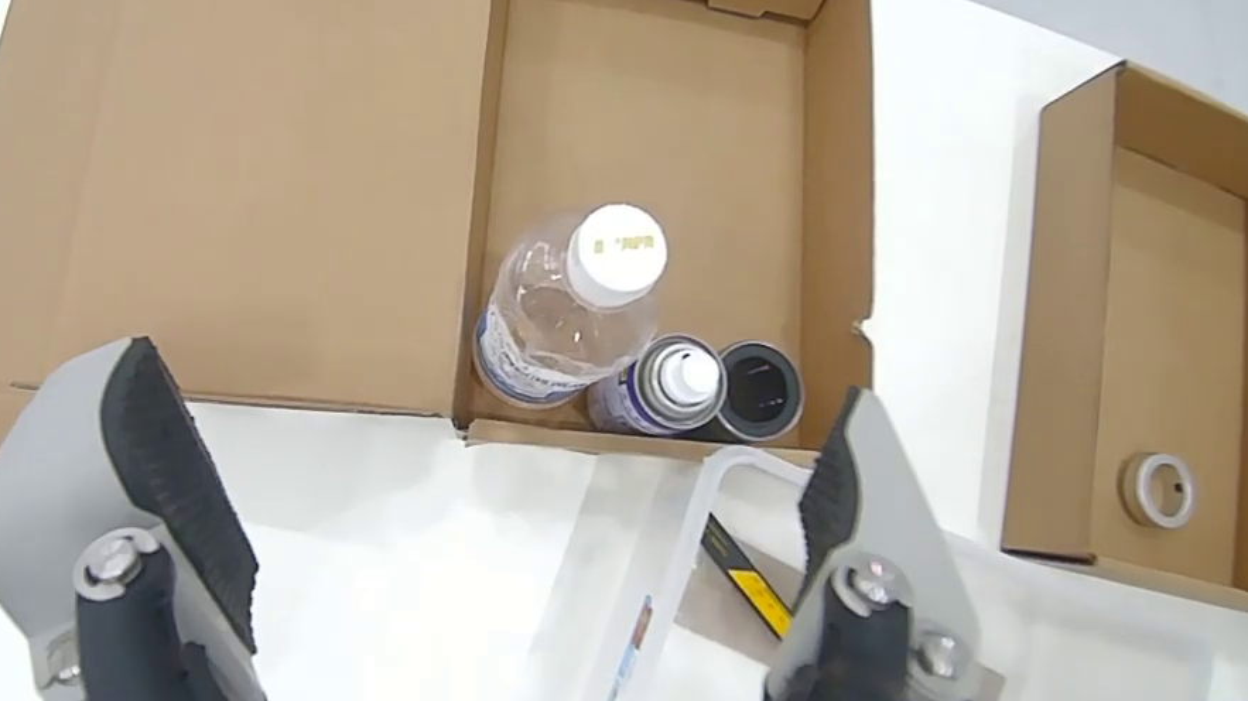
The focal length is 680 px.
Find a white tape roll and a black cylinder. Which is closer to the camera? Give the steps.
White tape roll: pixel (1162, 489), depth ≈ 44.4 cm
Black cylinder: pixel (763, 389), depth ≈ 34.1 cm
Compare the depths: 34.1 < 44.4
Answer: black cylinder
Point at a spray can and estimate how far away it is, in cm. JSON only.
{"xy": [670, 383], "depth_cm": 29.4}
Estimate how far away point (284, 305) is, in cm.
32.7
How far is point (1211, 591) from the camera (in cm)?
36.0
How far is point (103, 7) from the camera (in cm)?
36.5
